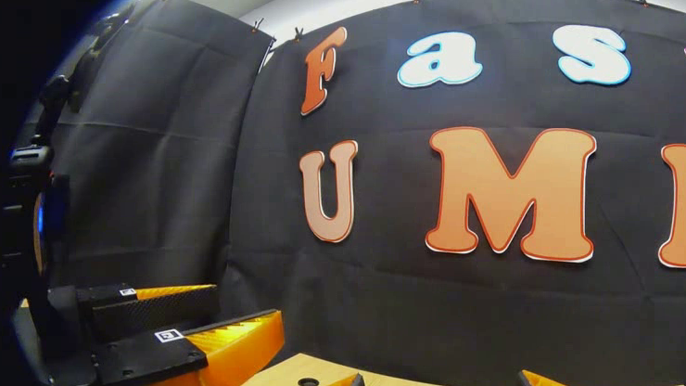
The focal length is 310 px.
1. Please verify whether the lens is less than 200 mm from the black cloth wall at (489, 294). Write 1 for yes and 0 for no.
0
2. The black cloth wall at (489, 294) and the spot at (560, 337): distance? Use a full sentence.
The direct distance between the black cloth wall at (489, 294) and the spot at (560, 337) works out to 206 mm.
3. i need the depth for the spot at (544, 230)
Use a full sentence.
The range from the camera to the spot at (544, 230) is 492 mm.
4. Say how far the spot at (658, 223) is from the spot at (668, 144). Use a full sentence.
The distance from the spot at (658, 223) to the spot at (668, 144) is 205 mm.
